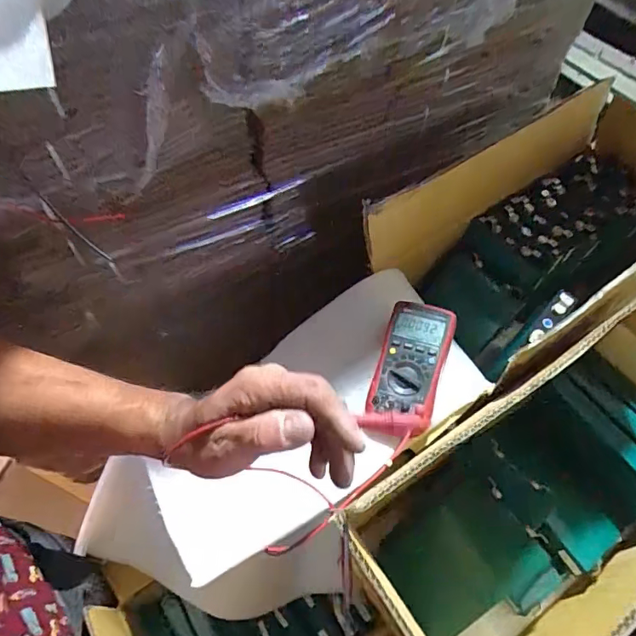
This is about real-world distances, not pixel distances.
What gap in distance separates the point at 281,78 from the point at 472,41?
334 millimetres

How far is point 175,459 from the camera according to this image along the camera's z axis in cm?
34.0

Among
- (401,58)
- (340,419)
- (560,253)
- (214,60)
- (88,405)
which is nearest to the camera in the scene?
(340,419)

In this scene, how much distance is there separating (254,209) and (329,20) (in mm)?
279

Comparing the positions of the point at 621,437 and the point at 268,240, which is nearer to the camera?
the point at 621,437

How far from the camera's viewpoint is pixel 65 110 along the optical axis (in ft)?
1.587

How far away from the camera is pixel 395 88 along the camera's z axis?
0.678m

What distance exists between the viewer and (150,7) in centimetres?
40.7

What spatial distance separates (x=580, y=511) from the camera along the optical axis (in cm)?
69.1

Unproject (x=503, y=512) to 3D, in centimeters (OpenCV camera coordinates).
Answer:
(27.1, 28.4, 72.0)

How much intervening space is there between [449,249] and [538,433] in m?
0.334

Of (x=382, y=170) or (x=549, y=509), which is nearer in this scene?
(x=549, y=509)

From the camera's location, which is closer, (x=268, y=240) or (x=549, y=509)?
(x=549, y=509)

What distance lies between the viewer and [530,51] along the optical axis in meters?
0.796

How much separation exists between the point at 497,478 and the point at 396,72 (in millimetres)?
590

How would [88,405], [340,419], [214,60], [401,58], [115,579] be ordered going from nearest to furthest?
[340,419]
[88,405]
[214,60]
[401,58]
[115,579]

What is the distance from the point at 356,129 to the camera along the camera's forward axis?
733mm

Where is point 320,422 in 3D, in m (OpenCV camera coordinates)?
(0.002, 0.064, 0.301)

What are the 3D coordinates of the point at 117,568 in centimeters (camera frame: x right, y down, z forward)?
(-29.1, 36.4, 71.5)

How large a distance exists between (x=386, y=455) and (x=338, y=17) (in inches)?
20.29

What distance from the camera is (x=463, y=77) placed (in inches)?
29.78

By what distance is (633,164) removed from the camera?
0.808 metres

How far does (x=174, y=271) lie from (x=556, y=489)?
641 millimetres
